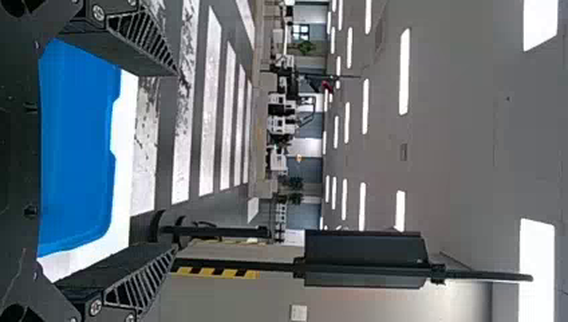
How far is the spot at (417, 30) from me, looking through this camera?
approx. 4.042 m
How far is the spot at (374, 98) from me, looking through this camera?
approx. 6.053 m
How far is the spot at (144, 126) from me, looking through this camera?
approx. 2.054 m
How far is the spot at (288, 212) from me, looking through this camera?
approx. 12.184 m
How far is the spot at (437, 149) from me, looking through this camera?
approx. 3.304 m
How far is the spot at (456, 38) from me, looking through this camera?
approx. 3.025 m
